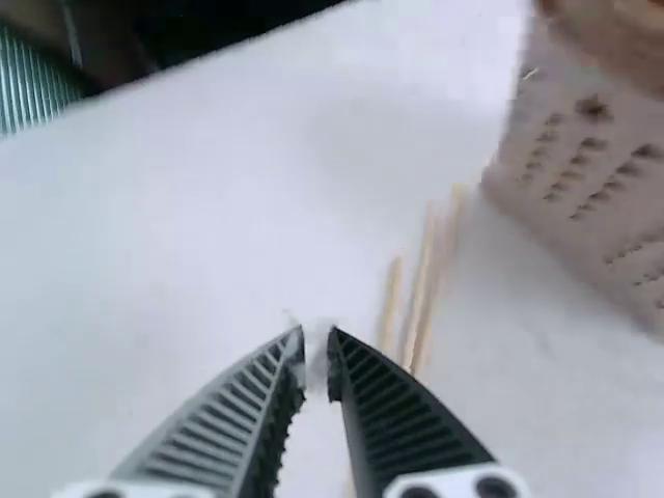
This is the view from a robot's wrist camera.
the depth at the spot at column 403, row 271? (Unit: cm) 29.9
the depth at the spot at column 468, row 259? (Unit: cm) 29.2
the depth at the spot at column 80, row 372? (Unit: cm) 31.1
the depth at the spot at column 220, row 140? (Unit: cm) 32.5
